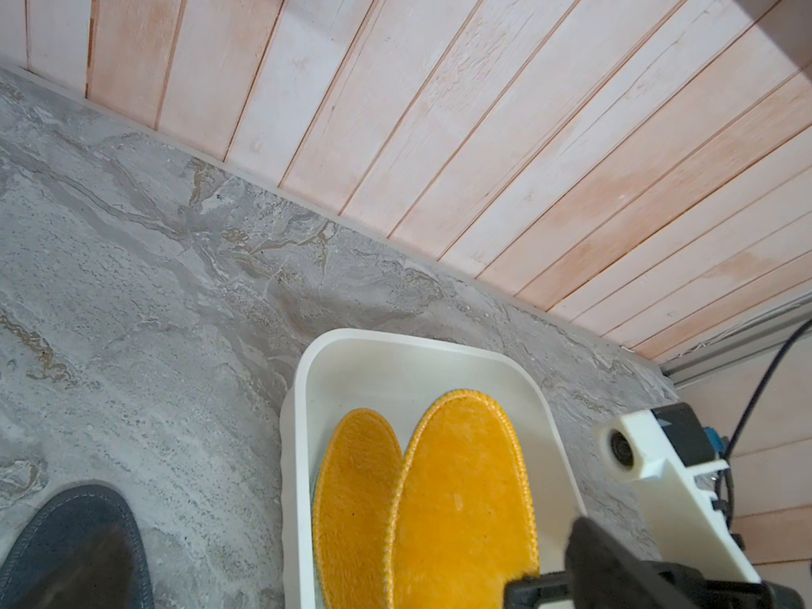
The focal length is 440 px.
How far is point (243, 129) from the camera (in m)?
0.442
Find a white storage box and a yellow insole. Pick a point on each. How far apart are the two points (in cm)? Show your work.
White storage box: pixel (383, 372), depth ≈ 35.9 cm
Yellow insole: pixel (462, 538), depth ≈ 21.2 cm
Gap across the image ≈ 5.7 cm
Depth gap = 35.9 - 21.2 = 14.7 cm
Distance = √(gap across the image² + depth gap²) = √(5.7² + 14.7²) = 15.8 cm
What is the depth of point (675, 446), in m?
0.224
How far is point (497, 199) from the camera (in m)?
0.496
